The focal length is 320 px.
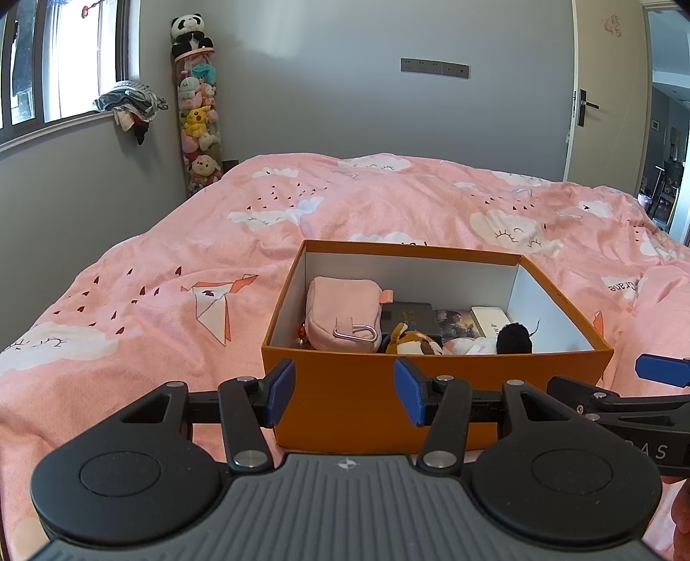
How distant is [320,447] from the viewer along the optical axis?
251mm

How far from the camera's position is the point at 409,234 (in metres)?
0.514

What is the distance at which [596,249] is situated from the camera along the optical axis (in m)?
0.602

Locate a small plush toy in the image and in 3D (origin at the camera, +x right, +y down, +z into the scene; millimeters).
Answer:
(414, 343), at (66, 55, 305)

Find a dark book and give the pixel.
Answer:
[409,317]

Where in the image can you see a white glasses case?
(490, 321)

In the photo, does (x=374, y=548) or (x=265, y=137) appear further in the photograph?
(x=265, y=137)

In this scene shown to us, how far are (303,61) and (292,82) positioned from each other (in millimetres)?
152

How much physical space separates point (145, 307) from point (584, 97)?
240.2 cm

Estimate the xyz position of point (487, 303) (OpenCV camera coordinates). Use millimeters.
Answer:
(201, 23, 425)

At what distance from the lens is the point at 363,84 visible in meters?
1.680

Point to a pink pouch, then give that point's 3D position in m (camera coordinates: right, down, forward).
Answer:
(342,315), at (-0.004, 0.030, 0.342)

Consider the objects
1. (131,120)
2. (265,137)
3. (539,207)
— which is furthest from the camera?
(265,137)

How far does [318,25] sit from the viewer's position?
4.895 ft

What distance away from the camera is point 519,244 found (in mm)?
590

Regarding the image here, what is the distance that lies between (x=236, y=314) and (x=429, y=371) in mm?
266

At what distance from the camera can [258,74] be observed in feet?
5.497

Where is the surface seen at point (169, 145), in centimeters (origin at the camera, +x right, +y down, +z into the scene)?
(-111.9, -89.5, 166.1)

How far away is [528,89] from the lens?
151.8cm

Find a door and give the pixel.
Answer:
(603, 86)

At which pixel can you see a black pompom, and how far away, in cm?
[512,338], 25.5 cm

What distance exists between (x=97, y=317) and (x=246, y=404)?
0.407m
